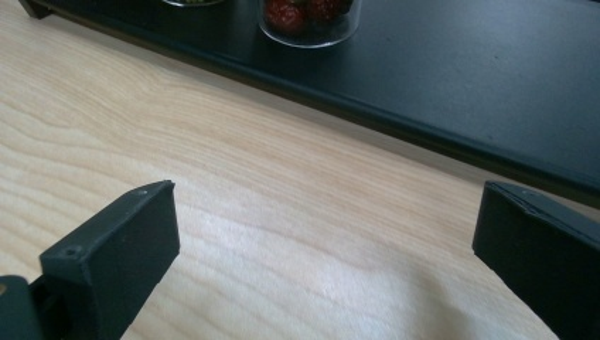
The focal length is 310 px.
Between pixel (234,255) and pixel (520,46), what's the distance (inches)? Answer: 7.8 inches
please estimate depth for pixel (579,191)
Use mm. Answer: 122 millimetres
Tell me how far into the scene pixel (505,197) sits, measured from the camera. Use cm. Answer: 7.8 centimetres
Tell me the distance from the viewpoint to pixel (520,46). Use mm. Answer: 180 millimetres
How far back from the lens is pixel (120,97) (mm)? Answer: 164 millimetres
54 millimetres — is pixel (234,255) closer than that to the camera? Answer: nope
